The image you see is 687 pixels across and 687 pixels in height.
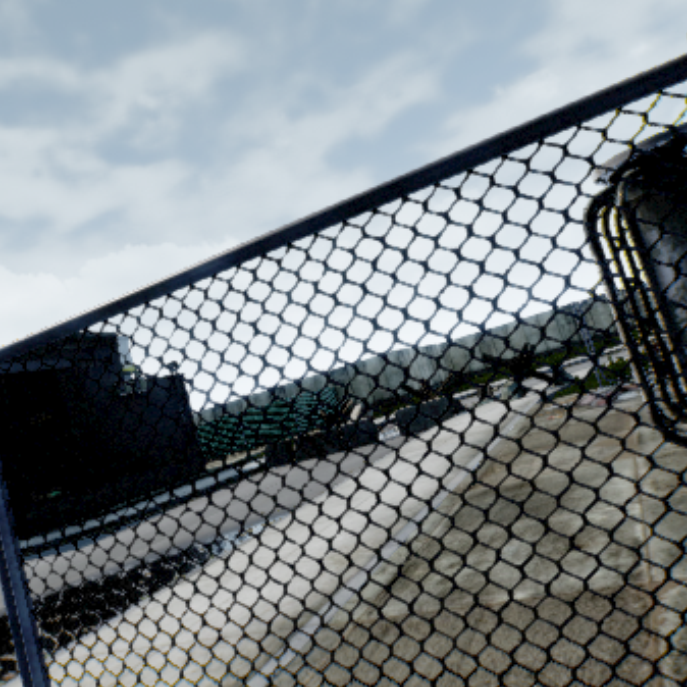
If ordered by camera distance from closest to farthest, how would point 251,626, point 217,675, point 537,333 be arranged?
point 217,675
point 251,626
point 537,333

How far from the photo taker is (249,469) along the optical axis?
76.5ft

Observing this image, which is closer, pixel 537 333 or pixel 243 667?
pixel 243 667

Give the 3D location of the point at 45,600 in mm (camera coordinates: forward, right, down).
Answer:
(10195, -4705, 4034)

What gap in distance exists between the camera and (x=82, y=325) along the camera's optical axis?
2567 millimetres

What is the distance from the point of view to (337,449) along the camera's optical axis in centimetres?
2224

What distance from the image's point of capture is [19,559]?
2.77 meters

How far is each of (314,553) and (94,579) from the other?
5.45 m

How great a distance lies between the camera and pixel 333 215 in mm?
2128

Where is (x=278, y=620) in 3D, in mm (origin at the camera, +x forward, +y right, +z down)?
(5261, -533, 2206)

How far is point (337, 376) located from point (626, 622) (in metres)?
39.7

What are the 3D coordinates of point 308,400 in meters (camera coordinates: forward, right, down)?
(39.48, -2.18, 3.41)

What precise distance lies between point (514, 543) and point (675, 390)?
285 cm

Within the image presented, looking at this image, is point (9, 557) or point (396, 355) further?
point (396, 355)

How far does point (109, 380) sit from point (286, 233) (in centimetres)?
2747

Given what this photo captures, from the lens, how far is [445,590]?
4.90 m

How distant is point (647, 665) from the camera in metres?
3.12

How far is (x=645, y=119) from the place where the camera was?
71.1 inches

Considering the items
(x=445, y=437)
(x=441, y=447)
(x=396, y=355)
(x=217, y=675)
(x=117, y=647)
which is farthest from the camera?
(x=396, y=355)

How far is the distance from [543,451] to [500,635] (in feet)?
20.1

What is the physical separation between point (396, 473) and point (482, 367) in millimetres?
41560

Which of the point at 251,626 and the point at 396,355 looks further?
the point at 396,355

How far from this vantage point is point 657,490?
597 cm
